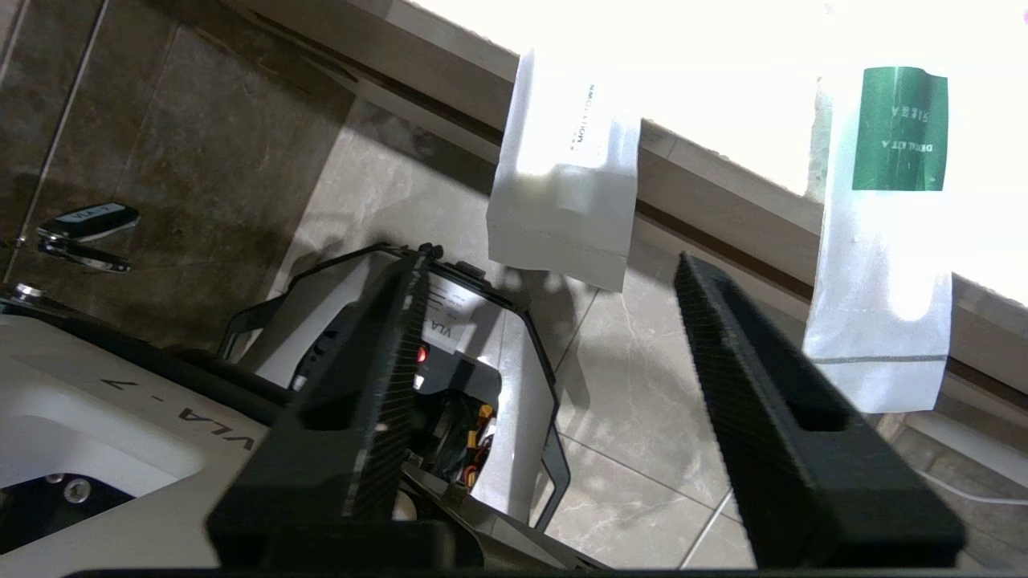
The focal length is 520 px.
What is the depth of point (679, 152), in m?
0.15
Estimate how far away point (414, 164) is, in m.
1.00
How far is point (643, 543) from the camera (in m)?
1.04
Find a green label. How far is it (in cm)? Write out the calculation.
Pixel: (904, 97)
Endpoints: (898, 190), (903, 67)
Apparent span = sqrt((903 - 898)^2 + (190 - 67)^2) = 123 px
True span: about 2.9 cm
Depth = focal length * true span / apparent span = 520 * 2.9 / 123 = 12.3 cm
